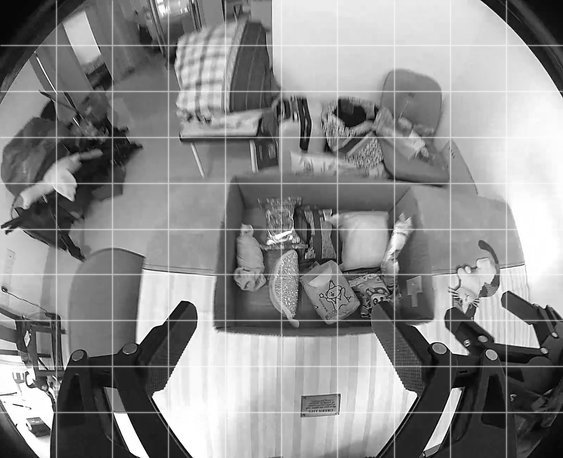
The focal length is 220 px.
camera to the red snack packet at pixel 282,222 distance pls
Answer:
35.5 centimeters
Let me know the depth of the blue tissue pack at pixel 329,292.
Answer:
31.7 centimeters
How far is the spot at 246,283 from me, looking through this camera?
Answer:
31.5 centimeters
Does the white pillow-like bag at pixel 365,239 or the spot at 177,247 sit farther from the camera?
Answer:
The spot at 177,247
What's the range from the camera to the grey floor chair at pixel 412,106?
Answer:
77.0 centimeters
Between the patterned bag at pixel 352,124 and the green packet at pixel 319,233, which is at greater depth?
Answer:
The patterned bag
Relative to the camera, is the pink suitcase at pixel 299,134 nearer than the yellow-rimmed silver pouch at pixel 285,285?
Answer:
No
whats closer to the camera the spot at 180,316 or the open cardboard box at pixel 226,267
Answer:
The spot at 180,316
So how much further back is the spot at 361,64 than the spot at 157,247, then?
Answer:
30.9 centimeters
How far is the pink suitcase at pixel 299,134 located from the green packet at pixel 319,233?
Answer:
65.1 centimeters
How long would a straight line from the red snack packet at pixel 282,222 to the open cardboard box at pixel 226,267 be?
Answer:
11.8 centimeters
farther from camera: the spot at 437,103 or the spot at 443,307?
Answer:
The spot at 437,103
